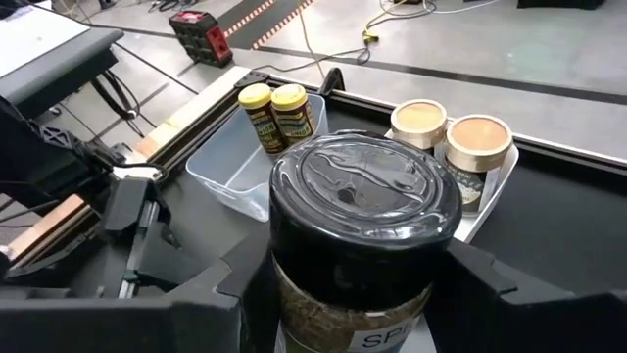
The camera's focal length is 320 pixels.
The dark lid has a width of 4.1 centimetres.
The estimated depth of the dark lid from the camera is 7.3 centimetres.
